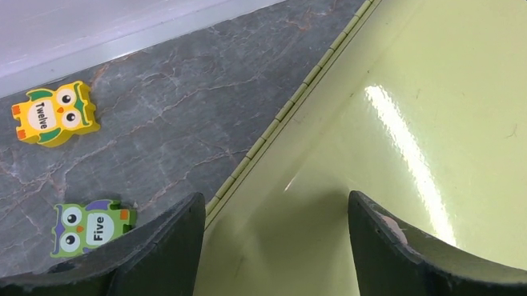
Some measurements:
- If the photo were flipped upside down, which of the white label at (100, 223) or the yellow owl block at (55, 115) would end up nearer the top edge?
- The white label.
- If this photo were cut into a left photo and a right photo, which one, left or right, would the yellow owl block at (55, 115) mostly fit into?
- Left.
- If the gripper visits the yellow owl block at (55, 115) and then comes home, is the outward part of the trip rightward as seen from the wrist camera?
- No.
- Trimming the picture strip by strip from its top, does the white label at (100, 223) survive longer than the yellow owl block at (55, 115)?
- Yes.
